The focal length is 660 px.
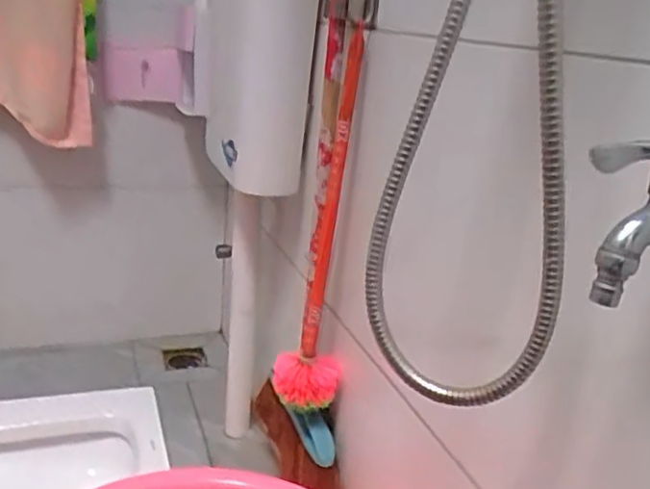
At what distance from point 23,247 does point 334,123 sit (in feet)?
3.633

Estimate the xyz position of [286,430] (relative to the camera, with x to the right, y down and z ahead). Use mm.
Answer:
(-60, 287, 1024)

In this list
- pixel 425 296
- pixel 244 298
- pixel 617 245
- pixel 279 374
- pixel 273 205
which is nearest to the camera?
pixel 617 245

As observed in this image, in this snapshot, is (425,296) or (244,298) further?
(244,298)

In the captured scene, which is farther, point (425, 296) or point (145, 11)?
point (145, 11)

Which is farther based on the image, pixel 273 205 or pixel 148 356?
pixel 148 356

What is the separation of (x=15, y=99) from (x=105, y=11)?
33.7cm

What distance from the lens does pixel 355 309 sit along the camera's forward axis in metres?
0.894

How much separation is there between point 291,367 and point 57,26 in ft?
2.655

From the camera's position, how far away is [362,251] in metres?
0.847

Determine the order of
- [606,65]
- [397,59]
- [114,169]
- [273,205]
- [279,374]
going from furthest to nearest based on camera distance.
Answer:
1. [114,169]
2. [273,205]
3. [279,374]
4. [397,59]
5. [606,65]

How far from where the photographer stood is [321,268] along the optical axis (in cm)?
93.4

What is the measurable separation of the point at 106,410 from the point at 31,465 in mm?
169

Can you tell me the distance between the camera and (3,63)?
126.2 centimetres

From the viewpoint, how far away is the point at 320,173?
0.911m

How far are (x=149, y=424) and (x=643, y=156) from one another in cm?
119.2

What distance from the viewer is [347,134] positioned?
85.9 cm

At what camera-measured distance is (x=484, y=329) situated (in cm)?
61.1

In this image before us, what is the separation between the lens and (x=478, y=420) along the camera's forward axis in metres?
0.636

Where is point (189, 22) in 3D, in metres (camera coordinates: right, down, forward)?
(-0.266, -0.437, 1.307)

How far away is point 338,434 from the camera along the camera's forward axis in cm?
97.9

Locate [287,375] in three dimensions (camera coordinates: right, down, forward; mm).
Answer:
(-52, 186, 938)

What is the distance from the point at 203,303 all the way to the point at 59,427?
47.1 centimetres
